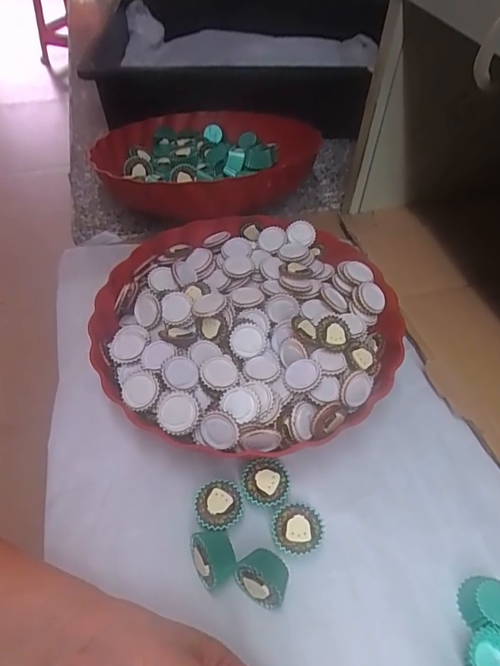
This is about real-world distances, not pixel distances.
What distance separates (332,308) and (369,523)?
0.16m

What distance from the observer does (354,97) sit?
587 mm

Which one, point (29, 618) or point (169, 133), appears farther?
point (169, 133)

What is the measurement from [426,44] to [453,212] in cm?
20.8

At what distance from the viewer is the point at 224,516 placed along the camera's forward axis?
0.29 metres

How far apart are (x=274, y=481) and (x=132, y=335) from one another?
6.08 inches

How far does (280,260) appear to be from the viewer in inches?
15.72

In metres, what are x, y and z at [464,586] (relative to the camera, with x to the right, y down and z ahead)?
(0.133, 0.158, 0.279)

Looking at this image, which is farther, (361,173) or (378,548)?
(361,173)

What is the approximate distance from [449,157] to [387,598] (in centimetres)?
42.9

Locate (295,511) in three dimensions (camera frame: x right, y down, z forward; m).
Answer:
(0.030, 0.117, 0.292)

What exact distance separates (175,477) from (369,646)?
15.5 centimetres

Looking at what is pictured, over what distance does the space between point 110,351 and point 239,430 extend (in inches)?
4.69

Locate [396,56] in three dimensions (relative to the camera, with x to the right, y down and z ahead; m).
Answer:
(0.126, -0.237, 0.384)

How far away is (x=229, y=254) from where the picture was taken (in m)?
0.41

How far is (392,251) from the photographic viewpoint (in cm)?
46.0

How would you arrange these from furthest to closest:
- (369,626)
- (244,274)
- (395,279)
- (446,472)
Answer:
1. (395,279)
2. (244,274)
3. (446,472)
4. (369,626)

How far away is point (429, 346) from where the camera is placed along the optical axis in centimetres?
39.4

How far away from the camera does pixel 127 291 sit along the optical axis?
37.3cm

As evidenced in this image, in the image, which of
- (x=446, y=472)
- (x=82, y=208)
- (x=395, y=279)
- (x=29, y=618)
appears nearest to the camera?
(x=29, y=618)

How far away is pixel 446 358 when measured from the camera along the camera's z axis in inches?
15.32

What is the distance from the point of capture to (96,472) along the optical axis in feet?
1.04

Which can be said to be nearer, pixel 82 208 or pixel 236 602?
pixel 236 602
